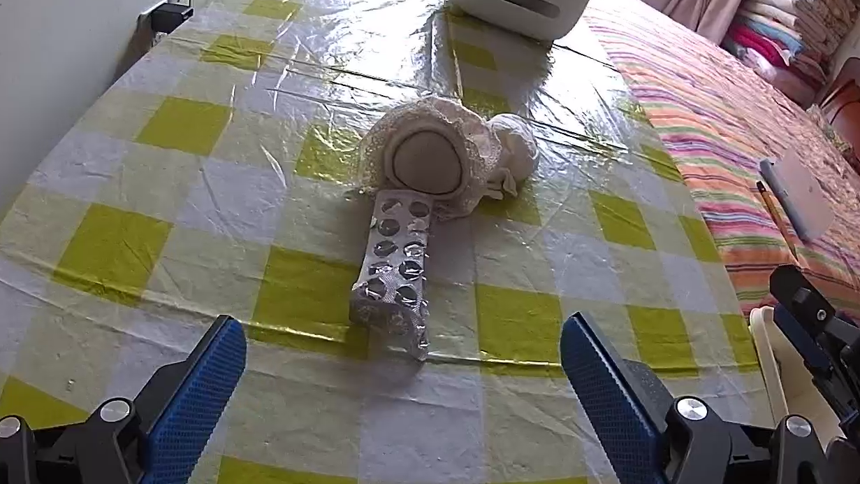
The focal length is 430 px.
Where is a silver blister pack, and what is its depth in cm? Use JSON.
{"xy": [389, 293], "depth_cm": 19.9}
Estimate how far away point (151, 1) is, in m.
0.582
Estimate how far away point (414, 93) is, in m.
0.367
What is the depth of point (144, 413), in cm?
6.8
